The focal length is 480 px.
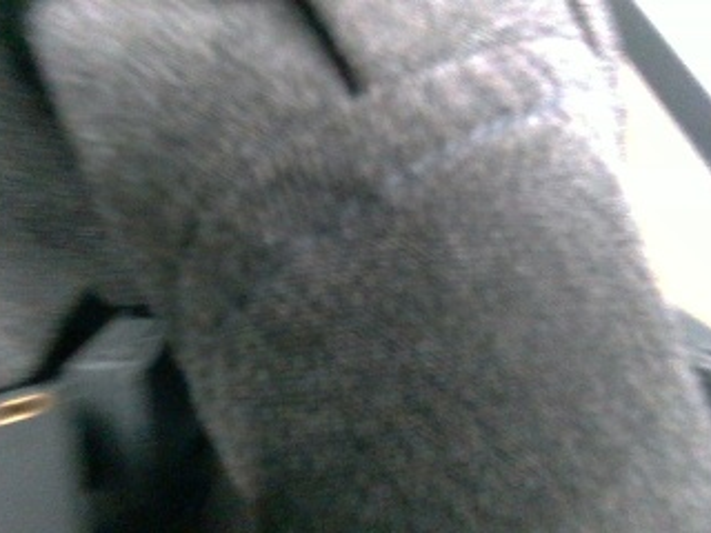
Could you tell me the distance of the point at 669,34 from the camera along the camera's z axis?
11.4 cm

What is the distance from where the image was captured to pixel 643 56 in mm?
118

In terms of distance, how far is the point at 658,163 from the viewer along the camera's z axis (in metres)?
0.12

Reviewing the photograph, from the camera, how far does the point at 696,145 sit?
11.0 cm

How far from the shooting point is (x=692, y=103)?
110 mm
